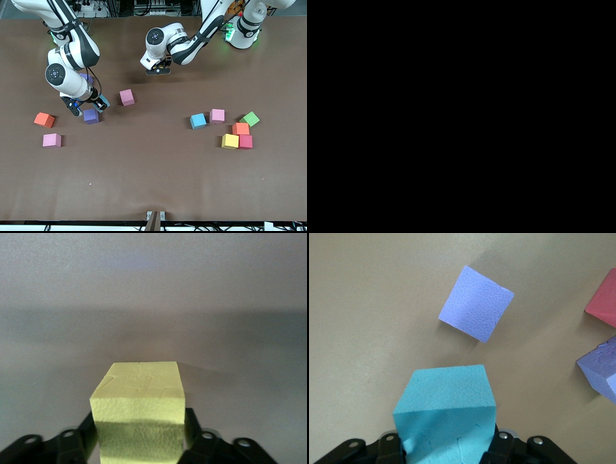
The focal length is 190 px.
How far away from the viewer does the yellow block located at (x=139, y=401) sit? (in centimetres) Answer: 11.4 centimeters
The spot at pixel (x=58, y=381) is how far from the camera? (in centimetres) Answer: 18.4 centimeters
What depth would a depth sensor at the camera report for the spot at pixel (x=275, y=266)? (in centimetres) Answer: 13.7 centimeters
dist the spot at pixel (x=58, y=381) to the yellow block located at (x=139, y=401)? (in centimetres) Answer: 11.1 centimeters
